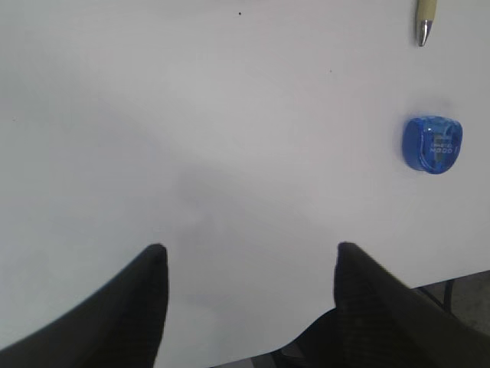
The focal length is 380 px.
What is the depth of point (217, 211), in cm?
25.5
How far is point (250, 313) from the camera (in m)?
0.274
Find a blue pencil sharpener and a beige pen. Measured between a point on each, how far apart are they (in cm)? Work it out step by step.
Blue pencil sharpener: at (432, 138), depth ≈ 25.9 cm
Beige pen: at (426, 14), depth ≈ 25.4 cm
Offset in the image plane ≈ 8.2 cm
Depth offset = 25.9 − 25.4 = 0.5 cm
Distance = √(offset in the image plane² + depth offset²) = √(8.2² + 0.5²) = 8.2 cm
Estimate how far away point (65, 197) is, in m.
0.232
